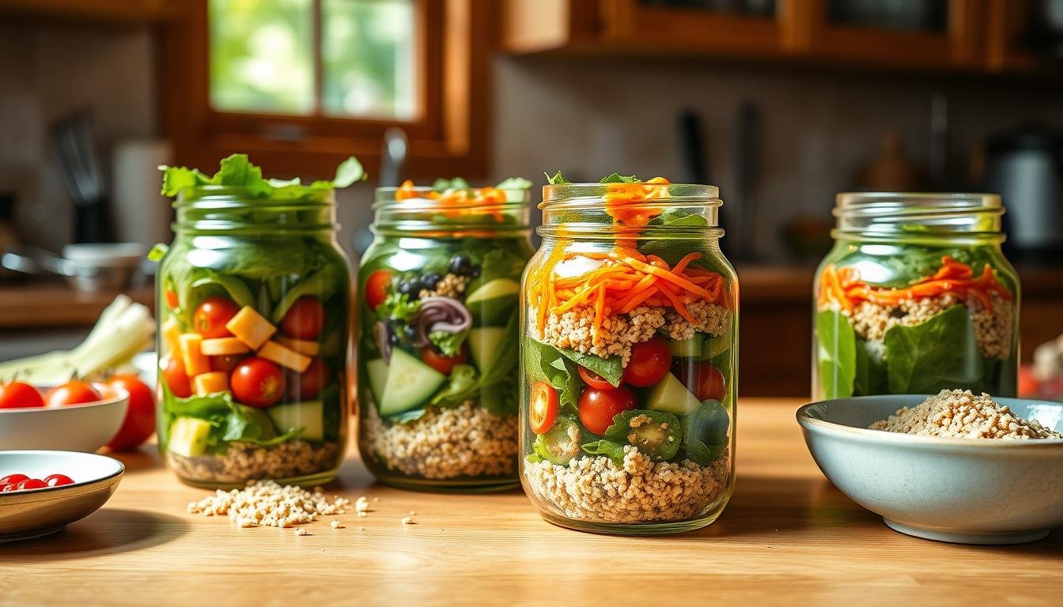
1 cm wide hole, the cucumber slice located at (408, 384) pass or not
=> No.
Please estimate the real-world length of the jar with salad located at (628, 358), taking its longest visible dimension. [centimeters] Just the number.
=> 13.1
Am I right that the jar with salad located at (628, 358) is wider than 5 cm?
=> Yes.
Guess how far the cherry tomato located at (134, 413) is from the lens. [centimeters] Just the number.
=> 78.2
